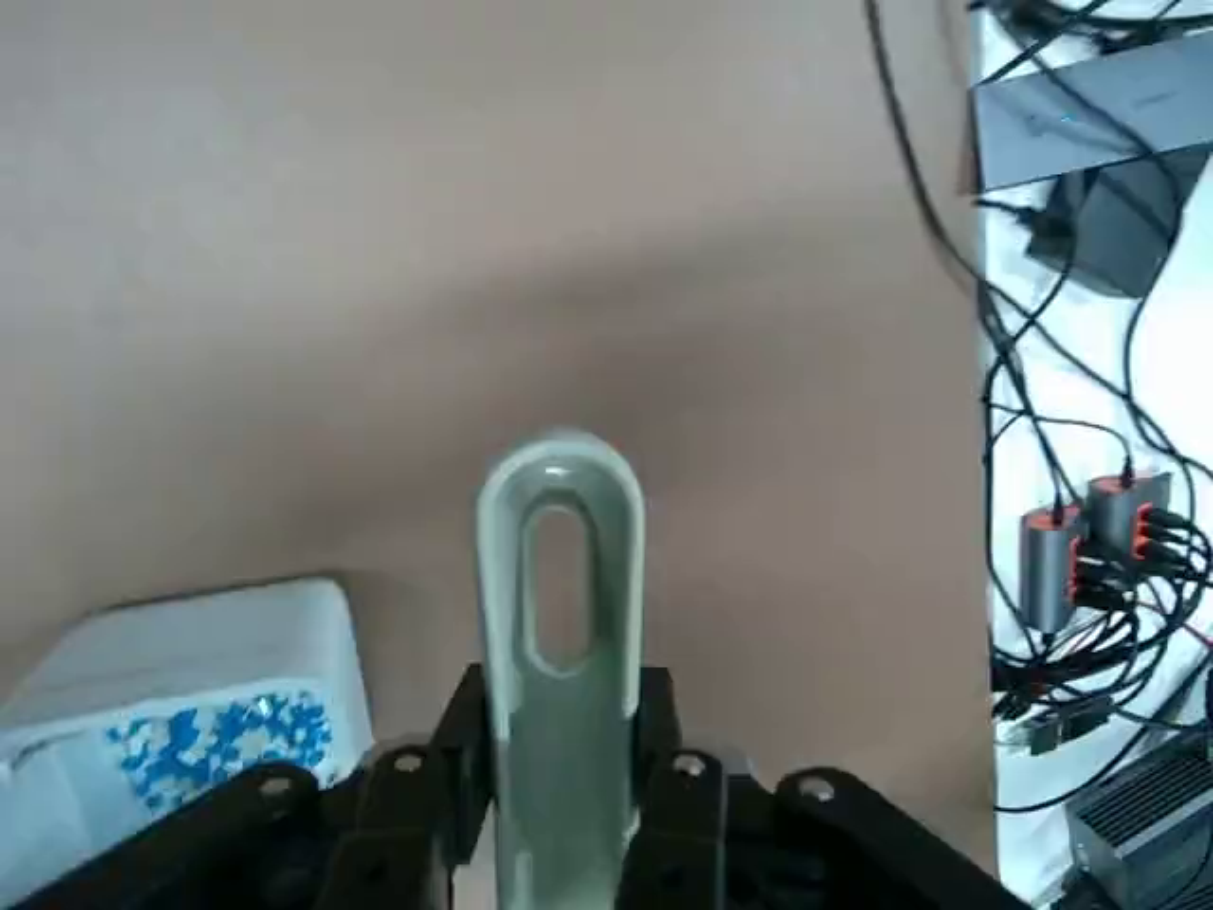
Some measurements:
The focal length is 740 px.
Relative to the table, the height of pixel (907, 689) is zero centimetres.
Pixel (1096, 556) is three centimetres above the table.
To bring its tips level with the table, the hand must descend twenty-nine centimetres.
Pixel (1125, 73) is four centimetres above the table.
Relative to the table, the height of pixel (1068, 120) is three centimetres.
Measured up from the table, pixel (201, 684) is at twelve centimetres.
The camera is forty-two centimetres above the table.
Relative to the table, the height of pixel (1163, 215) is three centimetres.
